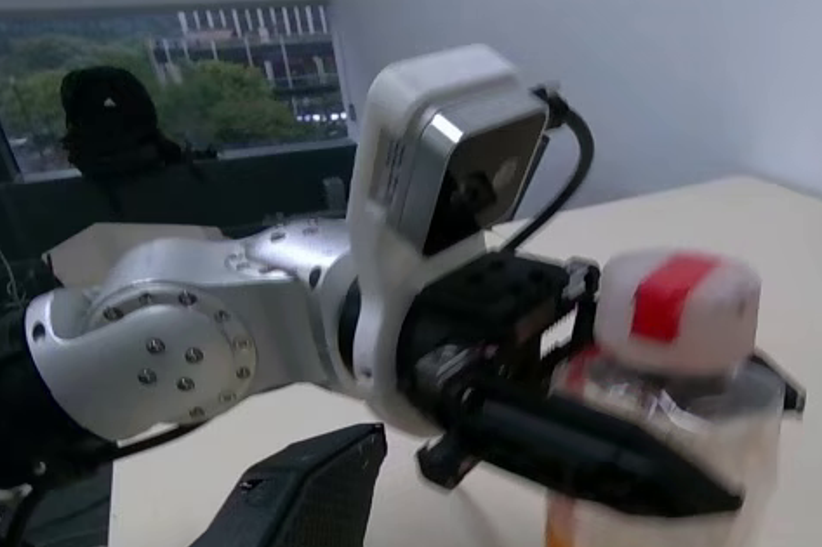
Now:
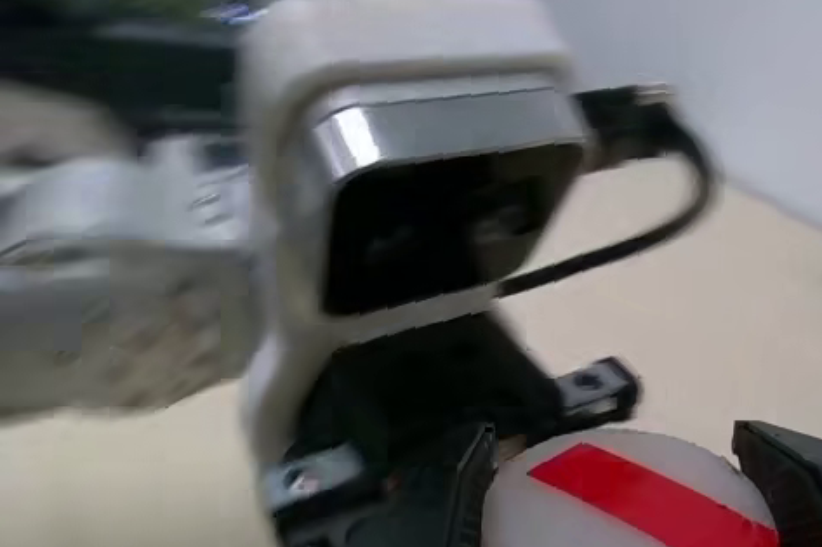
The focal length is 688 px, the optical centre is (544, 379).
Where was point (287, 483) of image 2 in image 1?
moved
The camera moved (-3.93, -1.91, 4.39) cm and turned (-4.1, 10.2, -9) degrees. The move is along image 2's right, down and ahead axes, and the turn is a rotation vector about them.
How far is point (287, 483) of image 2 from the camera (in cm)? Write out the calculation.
Match in image 1: it moved, so can't triangulate
Depth ≈ 12.7 cm
